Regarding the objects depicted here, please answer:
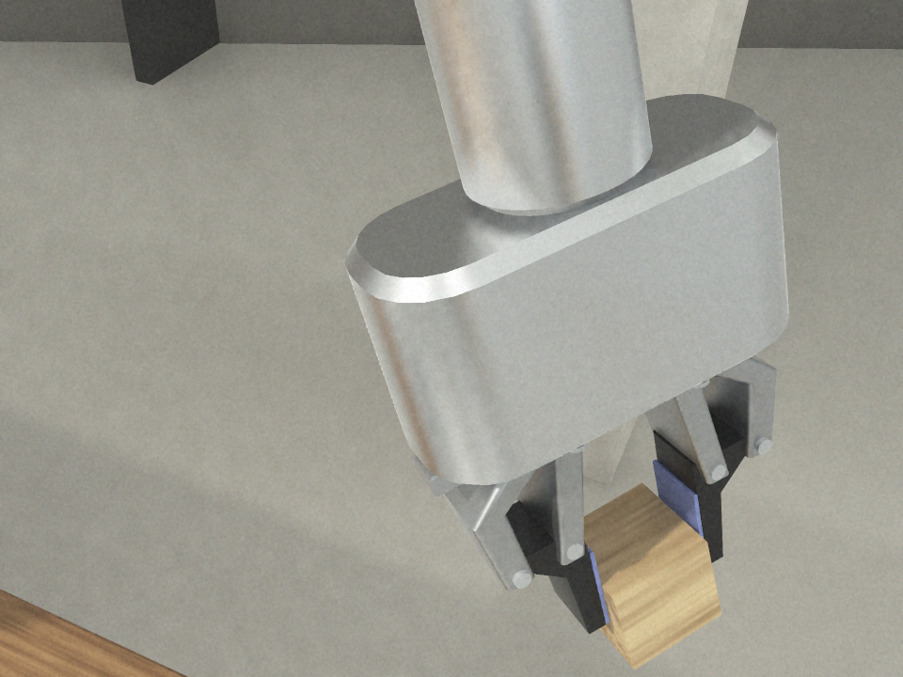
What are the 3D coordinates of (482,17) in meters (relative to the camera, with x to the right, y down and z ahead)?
(0.005, -0.057, 0.169)

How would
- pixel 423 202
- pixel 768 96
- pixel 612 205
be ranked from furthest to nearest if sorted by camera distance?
pixel 768 96
pixel 423 202
pixel 612 205

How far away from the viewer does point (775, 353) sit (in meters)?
1.813

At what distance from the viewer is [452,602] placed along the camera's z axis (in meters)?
1.369

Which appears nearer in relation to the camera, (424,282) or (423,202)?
(424,282)

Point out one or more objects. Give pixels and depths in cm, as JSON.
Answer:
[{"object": "cube", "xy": [650, 574], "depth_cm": 25.1}]

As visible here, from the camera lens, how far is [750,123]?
8.04 inches

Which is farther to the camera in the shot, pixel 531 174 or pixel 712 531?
pixel 712 531

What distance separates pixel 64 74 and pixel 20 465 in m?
1.424

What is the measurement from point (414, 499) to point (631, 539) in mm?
1266

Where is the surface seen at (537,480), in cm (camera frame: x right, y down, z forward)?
(2.1, 3.5, 23.7)

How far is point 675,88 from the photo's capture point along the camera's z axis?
1.107 meters

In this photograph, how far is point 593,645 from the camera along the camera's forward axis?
1.325 m

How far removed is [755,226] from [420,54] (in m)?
2.674

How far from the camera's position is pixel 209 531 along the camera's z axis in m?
1.446

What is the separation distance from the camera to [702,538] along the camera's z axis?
0.256 metres

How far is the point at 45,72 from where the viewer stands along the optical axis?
2572mm

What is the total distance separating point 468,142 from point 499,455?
65mm
